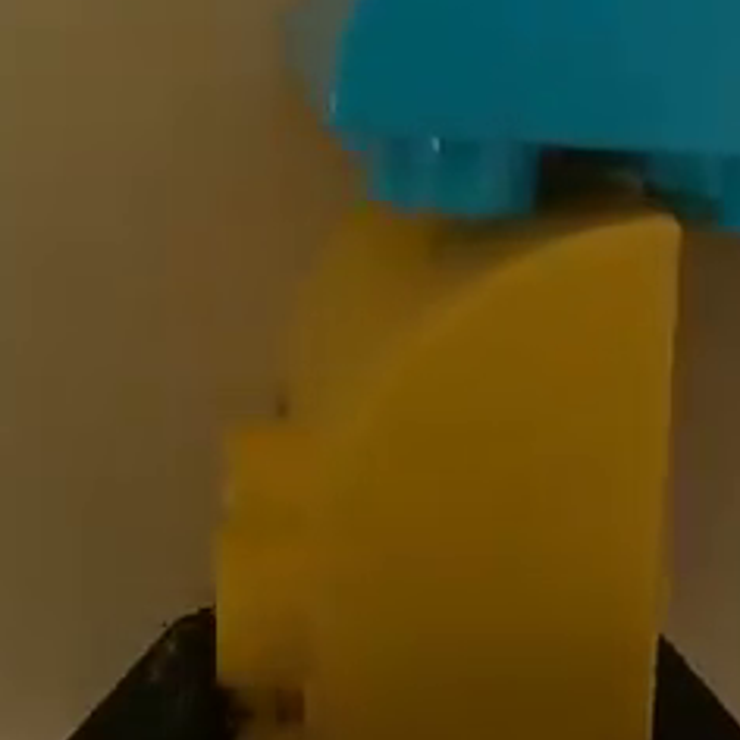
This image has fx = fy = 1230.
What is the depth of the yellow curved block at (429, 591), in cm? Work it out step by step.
Actual size ≈ 2.6 cm
Edges: (219, 581), (661, 603)
Size in pixels = √((661 − 219)² + (603 − 581)²) = 443 px
Depth = focal length × actual size / size in pixels = 1230 × 2.6 / 443 = 7.2 cm
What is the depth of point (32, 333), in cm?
9.4
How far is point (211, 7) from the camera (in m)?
0.091
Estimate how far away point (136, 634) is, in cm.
10.1
